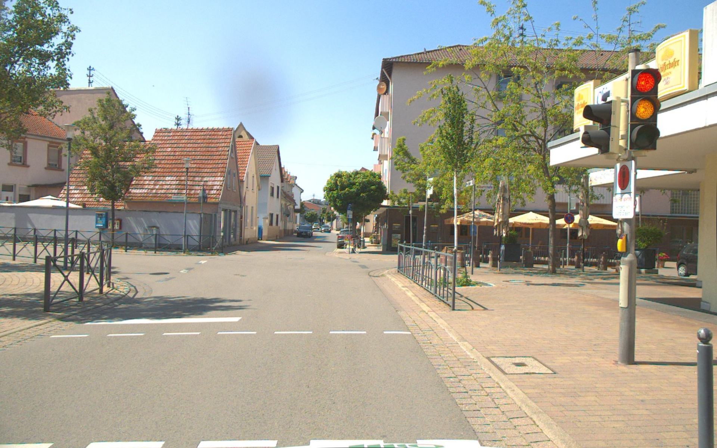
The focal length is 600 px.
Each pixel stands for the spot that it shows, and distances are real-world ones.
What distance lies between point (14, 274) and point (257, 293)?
8.83 m

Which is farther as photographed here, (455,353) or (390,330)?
(390,330)

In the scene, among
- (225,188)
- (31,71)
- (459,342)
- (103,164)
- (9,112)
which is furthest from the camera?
(225,188)

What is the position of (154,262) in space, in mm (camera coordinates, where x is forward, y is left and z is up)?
(24028, 8370, -1598)

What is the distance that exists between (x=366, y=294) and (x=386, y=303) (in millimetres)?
1919

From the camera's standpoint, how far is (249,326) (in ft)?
29.1

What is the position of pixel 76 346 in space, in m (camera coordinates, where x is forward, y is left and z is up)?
(7.60, 3.62, -1.51)

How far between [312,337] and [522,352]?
8.81 feet

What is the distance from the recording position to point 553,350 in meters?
7.17

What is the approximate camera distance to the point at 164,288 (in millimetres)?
15637

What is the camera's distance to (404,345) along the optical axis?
7438 millimetres

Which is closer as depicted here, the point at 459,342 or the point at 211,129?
the point at 459,342

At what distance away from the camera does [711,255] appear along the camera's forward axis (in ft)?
35.3

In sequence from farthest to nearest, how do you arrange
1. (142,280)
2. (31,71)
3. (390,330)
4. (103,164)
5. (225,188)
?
(225,188), (103,164), (142,280), (31,71), (390,330)

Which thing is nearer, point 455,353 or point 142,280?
point 455,353

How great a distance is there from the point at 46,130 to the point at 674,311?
4783 centimetres

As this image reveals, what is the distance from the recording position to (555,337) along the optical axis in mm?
7885

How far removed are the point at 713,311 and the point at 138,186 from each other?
3571cm

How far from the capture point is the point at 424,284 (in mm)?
14631

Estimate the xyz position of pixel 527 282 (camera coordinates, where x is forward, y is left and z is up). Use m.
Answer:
(15.76, -4.25, -1.54)

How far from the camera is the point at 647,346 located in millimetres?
7248

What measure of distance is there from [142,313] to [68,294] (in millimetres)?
3520

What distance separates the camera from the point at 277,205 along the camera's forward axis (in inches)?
2497
